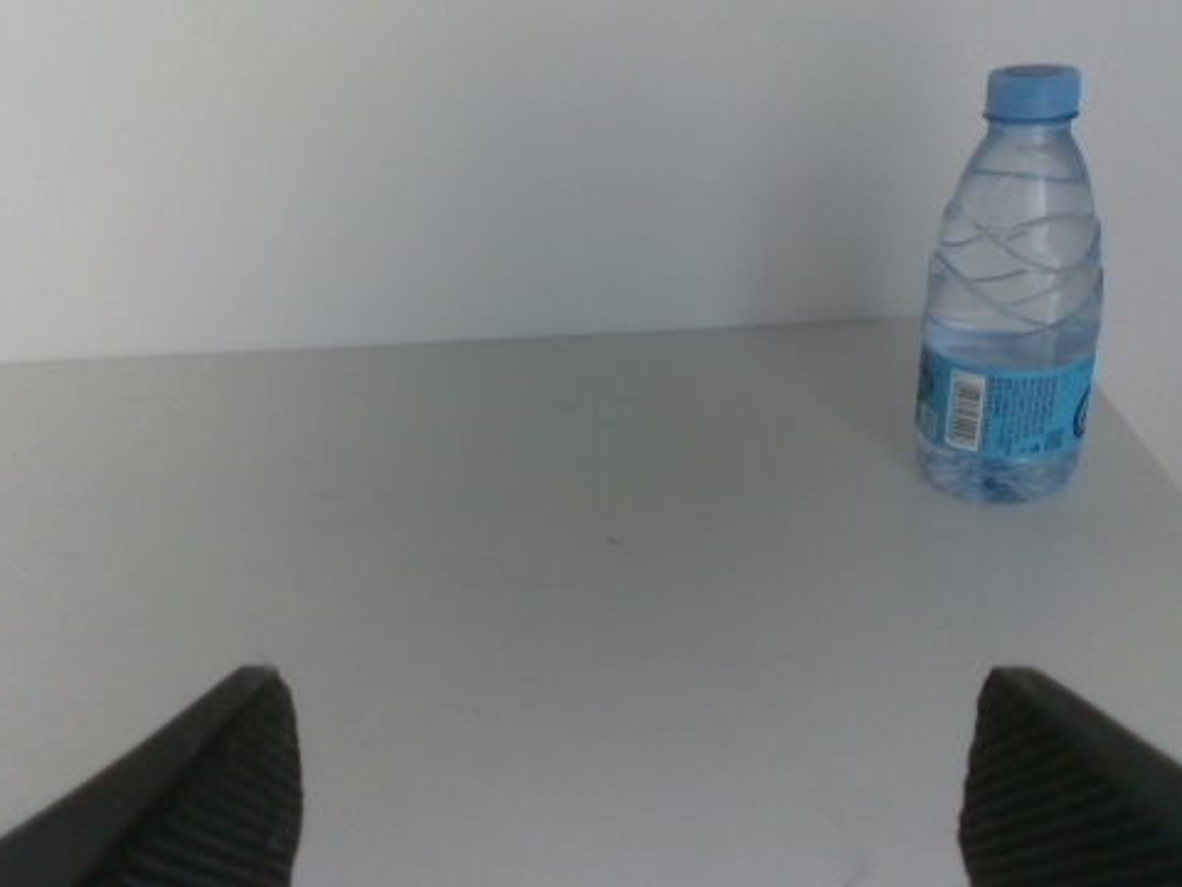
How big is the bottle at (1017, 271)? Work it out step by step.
Physical size ≈ 16.4 cm
Edges: (989, 498), (1043, 65)
Size in the image = √((1043 - 989)² + (498 - 65)²) = 436 px
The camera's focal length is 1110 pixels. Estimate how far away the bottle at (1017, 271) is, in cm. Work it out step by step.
Depth = focal length × physical size / size in the image = 1110 × 16.4 / 436 = 41.8 cm
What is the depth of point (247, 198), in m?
0.612
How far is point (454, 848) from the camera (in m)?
0.313
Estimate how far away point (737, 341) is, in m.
0.630
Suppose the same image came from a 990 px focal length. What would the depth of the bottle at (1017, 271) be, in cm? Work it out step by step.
Depth = focal length × physical size / size in the image = 990 × 16.4 / 436 = 37.2 cm
